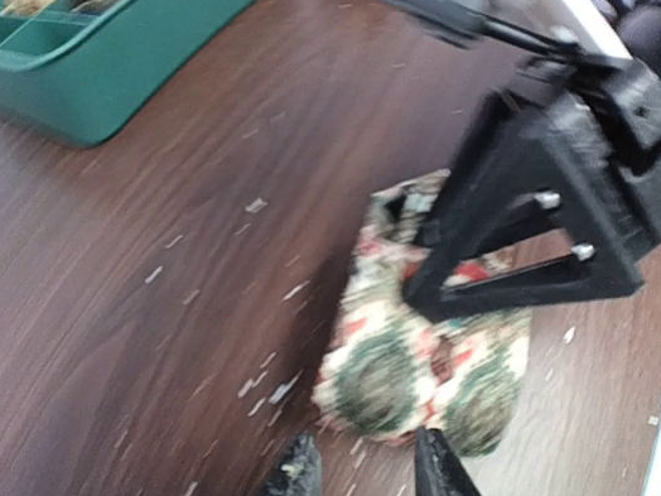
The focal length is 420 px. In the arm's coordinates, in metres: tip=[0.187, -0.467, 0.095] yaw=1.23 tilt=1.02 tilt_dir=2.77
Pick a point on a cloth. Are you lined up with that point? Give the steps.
Cloth: pixel (399, 374)
Going straight down, the gripper lands at: (358, 459)
Gap right in the picture: about 0.012 m
Gap up in the picture: about 0.026 m
Picture right, in the arm's axes = (cos(yaw), sin(yaw)) = (cos(1.23), sin(1.23)) = (0.334, 0.942)
Picture up, in the arm's axes = (-sin(yaw), cos(yaw)) = (-0.942, 0.334)
Move = gap right * picture right + gap up * picture up = 0.012 * (0.334, 0.942) + 0.026 * (-0.942, 0.334) = (-0.020, 0.020) m
Target = tip + move = (0.187, -0.467) + (-0.020, 0.020) = (0.167, -0.447) m
Distance to move = sqrt((-0.020)^2 + 0.020^2) = 0.028 m
Lined up (within 0.02 m)? 0.028 >= 0.02, so no
